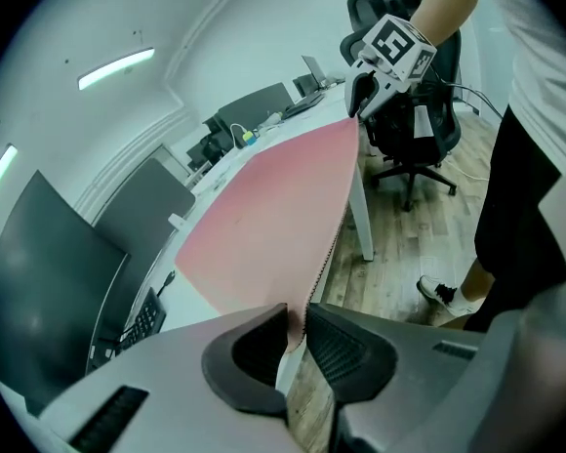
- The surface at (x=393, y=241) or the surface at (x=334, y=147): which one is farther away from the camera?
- The surface at (x=393, y=241)
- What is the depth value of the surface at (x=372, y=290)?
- 68.6 centimeters
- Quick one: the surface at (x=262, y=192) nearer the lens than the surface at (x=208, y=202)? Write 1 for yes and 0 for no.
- 1
